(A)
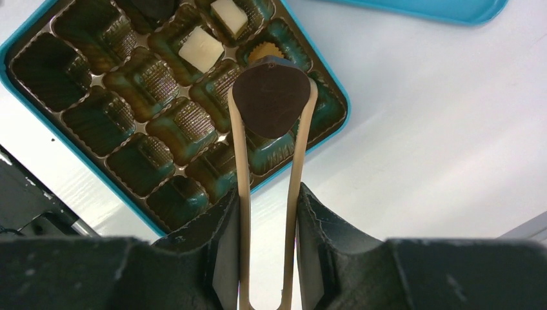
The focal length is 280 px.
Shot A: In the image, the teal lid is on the right.
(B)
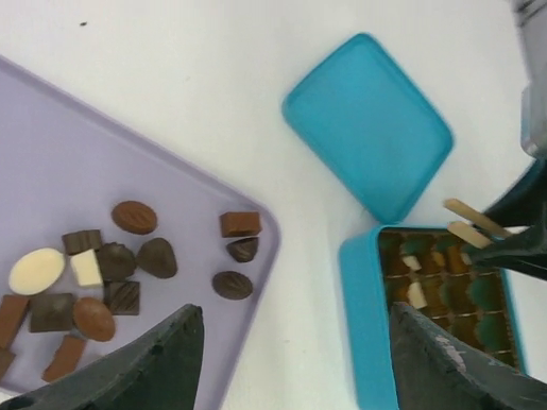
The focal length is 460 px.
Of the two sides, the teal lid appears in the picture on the right.
